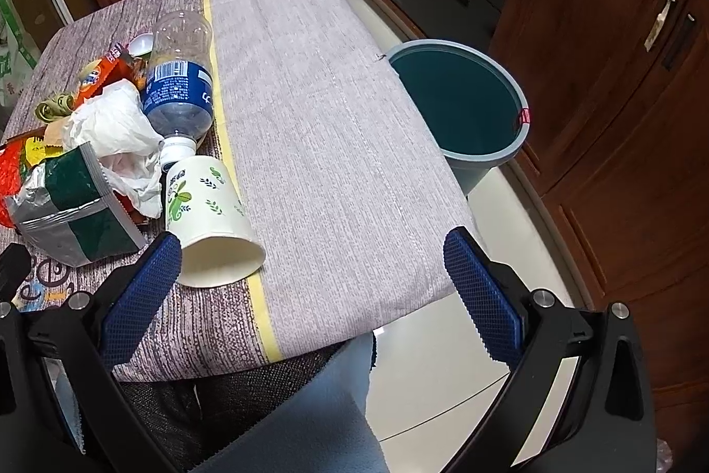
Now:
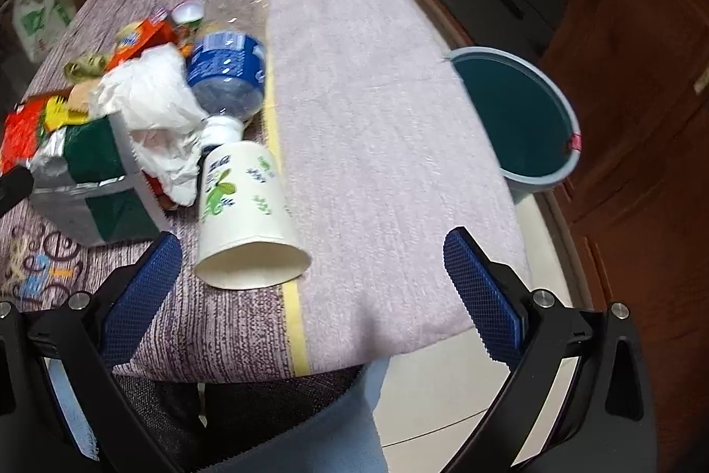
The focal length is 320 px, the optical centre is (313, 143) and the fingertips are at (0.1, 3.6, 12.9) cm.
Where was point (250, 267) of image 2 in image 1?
[215, 266]
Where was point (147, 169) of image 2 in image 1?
[117, 189]
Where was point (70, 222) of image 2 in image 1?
[58, 247]
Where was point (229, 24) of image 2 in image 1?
[175, 54]
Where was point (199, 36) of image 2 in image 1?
[150, 68]
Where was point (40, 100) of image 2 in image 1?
[18, 140]
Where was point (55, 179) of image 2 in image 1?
[40, 208]
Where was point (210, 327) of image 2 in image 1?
[187, 323]
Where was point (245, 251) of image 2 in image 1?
[204, 250]
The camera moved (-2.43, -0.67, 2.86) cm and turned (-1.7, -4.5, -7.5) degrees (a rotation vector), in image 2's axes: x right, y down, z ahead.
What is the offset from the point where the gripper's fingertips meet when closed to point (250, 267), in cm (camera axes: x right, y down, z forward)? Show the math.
In image 1: (215, 266)
Lens distortion: small
With the camera's turn undone = (215, 266) rotated by (1.7, 4.5, 7.5) degrees = (229, 241)
Parallax in y = 241 - 267 = -26 px
Pixels from centre = 241 - 143 = 98 px
Depth = (focal length · move down - pixels from centre · move ahead) / parallax = (320 · (-0.67) - 98 · 2.86) / (-26) = (-214.4 - 280.28) / (-26) = -494.68 / (-26) = 19.0 cm
Right of the camera ≈ -4.0 cm
Down from the camera ≈ 7.9 cm
Offset = (right, down, depth) - fingertips = (-4.0, 7.9, 19.0) - (0.1, 3.6, 12.9) = (-4.1, 4.3, 6.1) cm
Between the fingers? no
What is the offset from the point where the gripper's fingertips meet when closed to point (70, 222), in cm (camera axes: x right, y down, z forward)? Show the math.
In image 1: (58, 247)
Lens distortion: large, but it has little effect on this depth
With the camera's turn undone = (58, 247) rotated by (1.7, 4.5, 7.5) degrees = (89, 201)
Parallax in y = 201 - 222 = -21 px
Pixels from centre = 201 - 143 = 58 px
Depth = (focal length · move down - pixels from centre · move ahead) / parallax = (320 · (-0.67) - 58 · 2.86) / (-21) = (-214.4 - 165.88) / (-21) = -380.28 / (-21) = 18.1 cm
Right of the camera ≈ -17.9 cm
Down from the camera ≈ 5.8 cm
Offset = (right, down, depth) - fingertips = (-17.9, 5.8, 18.1) - (0.1, 3.6, 12.9) = (-18.0, 2.2, 5.2) cm
Between the fingers? no
